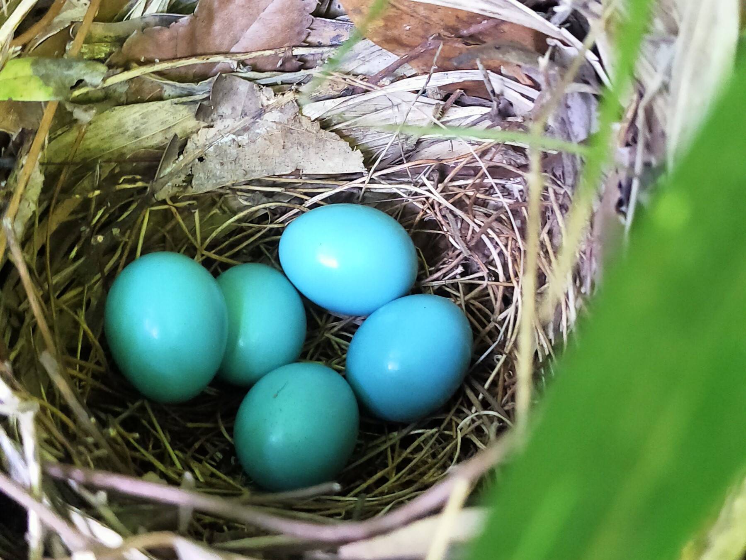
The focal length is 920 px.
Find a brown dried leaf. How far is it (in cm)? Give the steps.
Position in the image: (259, 140)
Edges: (190, 137), (362, 155)
Apparent size = √((362 − 190)² + (155 − 137)²) = 173 px
Actual size ≈ 3.6 cm
Depth = focal length × actual size ÷ apparent size = 920 × 3.6 ÷ 173 = 19.1 cm
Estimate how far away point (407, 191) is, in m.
0.197
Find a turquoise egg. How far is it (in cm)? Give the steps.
Position in the image: (166, 326)
Edges: (156, 253), (178, 401)
Apparent size = √((178 − 156)² + (401 − 253)²) = 150 px
Actual size ≈ 2.7 cm
Depth = focal length × actual size ÷ apparent size = 920 × 2.7 ÷ 150 = 16.6 cm
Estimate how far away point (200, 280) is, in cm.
17.1
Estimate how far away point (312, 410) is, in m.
0.168
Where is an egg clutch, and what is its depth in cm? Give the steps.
Position in the image: (271, 338)
Edges: (107, 338), (471, 341)
Apparent size = √((471 − 107)² + (341 − 338)²) = 364 px
Actual size ≈ 6.9 cm
Depth = focal length × actual size ÷ apparent size = 920 × 6.9 ÷ 364 = 17.4 cm
